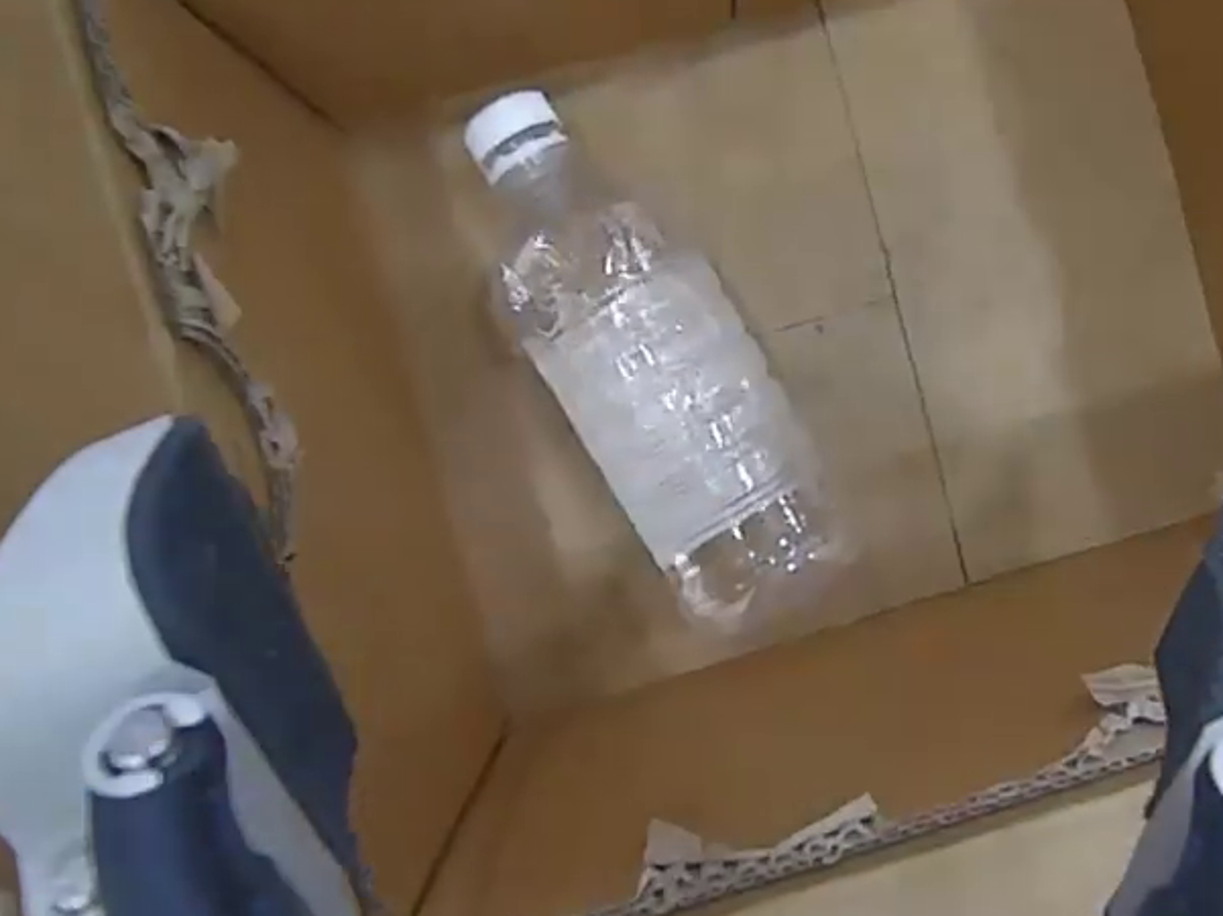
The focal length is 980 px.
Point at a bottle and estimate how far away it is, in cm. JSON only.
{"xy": [678, 408], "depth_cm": 30.3}
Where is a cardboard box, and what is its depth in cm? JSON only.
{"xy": [1185, 5], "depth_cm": 31.8}
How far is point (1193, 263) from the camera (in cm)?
36.1
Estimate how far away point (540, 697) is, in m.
0.354
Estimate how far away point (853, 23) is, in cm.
34.8
